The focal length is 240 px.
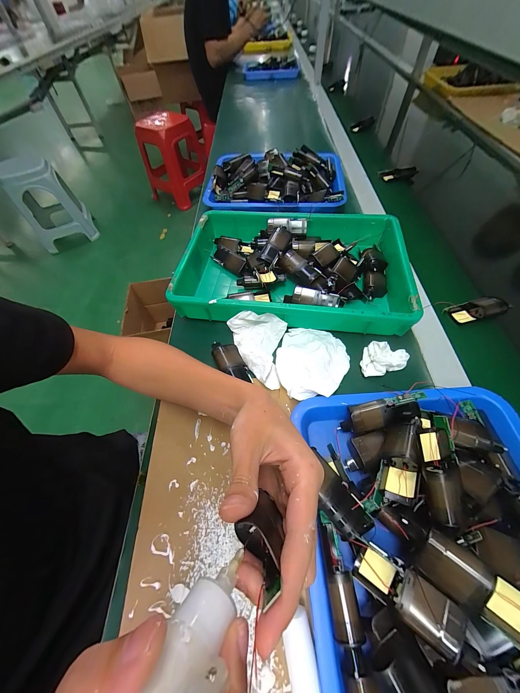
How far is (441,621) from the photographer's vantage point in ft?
0.591

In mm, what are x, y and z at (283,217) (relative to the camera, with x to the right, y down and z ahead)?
(46, -252, 461)

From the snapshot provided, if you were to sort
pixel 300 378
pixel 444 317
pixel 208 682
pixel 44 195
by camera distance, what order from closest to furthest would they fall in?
pixel 208 682
pixel 300 378
pixel 444 317
pixel 44 195

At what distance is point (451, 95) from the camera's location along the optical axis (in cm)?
85.4

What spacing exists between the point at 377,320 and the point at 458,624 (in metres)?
0.288

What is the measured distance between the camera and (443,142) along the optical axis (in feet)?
3.435

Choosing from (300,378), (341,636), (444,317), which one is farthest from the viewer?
(444,317)

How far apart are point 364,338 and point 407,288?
0.310ft

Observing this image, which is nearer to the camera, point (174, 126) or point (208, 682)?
point (208, 682)

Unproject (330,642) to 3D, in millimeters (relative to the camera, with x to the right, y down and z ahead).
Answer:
(58, 243, 194)

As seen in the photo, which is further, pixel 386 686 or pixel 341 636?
pixel 341 636

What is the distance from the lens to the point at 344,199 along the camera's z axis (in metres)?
0.522

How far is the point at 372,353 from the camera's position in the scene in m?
0.342

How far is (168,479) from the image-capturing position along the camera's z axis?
28.6 cm

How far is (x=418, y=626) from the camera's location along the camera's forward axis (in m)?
0.184

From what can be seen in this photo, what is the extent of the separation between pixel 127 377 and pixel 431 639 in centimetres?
38.2

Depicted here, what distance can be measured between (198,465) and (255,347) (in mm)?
174

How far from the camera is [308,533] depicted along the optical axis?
0.131 meters

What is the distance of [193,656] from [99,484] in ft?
1.059

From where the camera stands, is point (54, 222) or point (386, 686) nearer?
point (386, 686)

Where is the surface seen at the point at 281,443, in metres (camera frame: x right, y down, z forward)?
(0.016, 0.073, 0.179)

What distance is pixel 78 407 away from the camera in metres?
1.298

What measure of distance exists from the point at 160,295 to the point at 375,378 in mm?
1138
